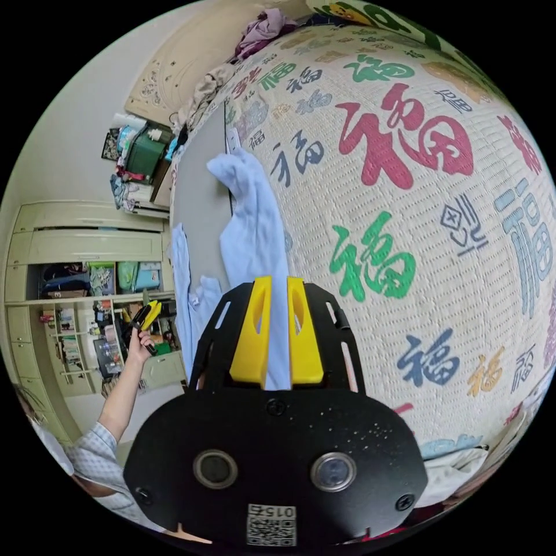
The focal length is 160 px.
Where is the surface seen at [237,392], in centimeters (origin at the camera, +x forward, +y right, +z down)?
(4.9, -1.5, 3.9)

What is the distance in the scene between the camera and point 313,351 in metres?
0.07

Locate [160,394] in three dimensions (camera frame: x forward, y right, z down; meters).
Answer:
(2.032, -2.131, 1.990)

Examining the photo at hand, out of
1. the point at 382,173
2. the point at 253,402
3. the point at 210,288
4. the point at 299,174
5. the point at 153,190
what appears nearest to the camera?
the point at 253,402

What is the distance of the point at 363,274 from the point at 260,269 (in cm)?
22.7

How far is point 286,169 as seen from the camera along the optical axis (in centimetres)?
31.5

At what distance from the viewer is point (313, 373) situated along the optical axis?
0.199 feet

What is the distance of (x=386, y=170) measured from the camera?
7.67 inches

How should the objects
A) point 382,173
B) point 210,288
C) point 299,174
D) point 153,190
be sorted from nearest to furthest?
point 382,173 → point 299,174 → point 210,288 → point 153,190

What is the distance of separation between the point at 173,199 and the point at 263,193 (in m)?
0.91

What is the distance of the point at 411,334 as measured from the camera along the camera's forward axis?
19.3cm

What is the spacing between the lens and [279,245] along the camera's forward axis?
34.4 cm

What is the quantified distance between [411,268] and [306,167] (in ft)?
0.90

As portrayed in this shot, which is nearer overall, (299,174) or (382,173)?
(382,173)

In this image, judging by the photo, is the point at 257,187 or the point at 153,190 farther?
the point at 153,190

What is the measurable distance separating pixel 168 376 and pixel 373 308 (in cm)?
308.8

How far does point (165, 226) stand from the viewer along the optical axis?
2.48 metres

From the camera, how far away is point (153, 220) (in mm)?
2270

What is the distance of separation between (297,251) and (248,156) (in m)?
0.33

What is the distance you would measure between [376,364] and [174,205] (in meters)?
1.20

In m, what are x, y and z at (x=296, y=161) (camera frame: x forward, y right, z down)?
(0.298, 0.036, -0.263)

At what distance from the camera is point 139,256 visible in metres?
2.07

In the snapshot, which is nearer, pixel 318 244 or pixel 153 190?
pixel 318 244
